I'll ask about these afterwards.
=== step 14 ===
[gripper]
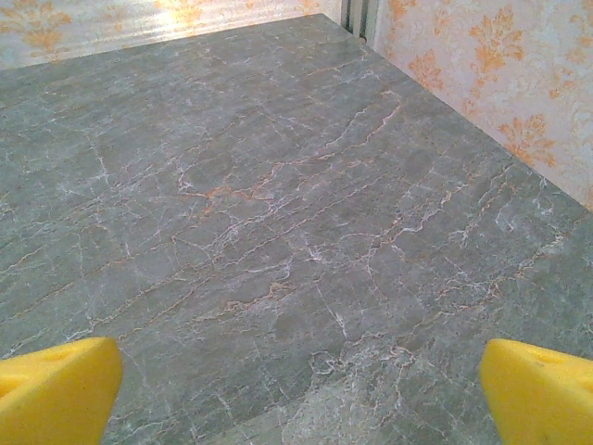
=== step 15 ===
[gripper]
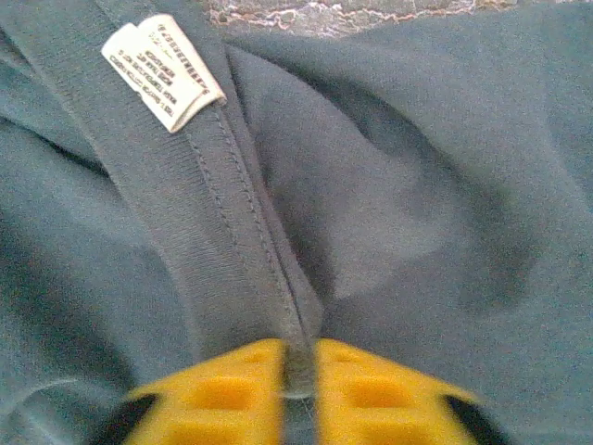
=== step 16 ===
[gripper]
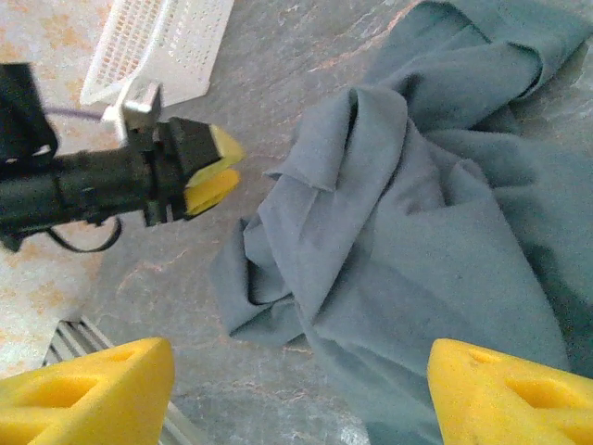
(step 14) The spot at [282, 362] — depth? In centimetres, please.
16.1 centimetres
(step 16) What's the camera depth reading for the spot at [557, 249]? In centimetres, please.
15.1 centimetres
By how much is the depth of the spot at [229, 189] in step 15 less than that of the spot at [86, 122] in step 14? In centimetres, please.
20.2 centimetres
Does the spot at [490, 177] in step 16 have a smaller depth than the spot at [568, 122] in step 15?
No
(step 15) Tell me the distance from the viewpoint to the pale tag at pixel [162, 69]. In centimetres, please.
8.5 centimetres
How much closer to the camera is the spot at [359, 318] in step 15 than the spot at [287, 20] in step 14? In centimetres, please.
32.5 centimetres
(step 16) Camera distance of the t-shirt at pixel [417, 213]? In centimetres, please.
16.9 centimetres
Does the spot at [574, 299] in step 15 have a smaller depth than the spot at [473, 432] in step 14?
Yes
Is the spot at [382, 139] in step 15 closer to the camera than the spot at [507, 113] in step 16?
Yes
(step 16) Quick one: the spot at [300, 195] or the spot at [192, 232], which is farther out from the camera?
The spot at [192, 232]
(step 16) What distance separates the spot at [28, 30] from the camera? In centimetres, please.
55.8 centimetres
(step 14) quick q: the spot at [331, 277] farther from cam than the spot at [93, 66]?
No
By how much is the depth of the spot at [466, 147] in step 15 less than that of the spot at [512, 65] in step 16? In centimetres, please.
11.8 centimetres
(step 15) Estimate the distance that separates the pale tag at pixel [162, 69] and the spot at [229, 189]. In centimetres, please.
3.2 centimetres
